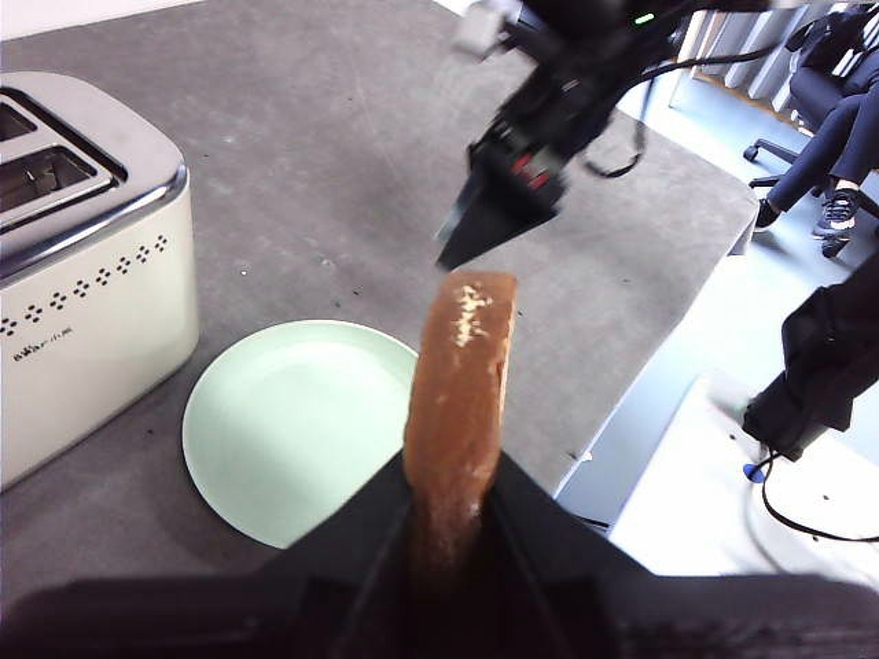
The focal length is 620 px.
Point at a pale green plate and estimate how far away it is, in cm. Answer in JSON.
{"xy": [294, 418], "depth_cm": 48.1}
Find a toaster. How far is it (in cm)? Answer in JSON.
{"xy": [99, 309], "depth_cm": 36.3}
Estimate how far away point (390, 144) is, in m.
0.767
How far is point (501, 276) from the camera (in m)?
0.115
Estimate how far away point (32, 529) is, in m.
0.390
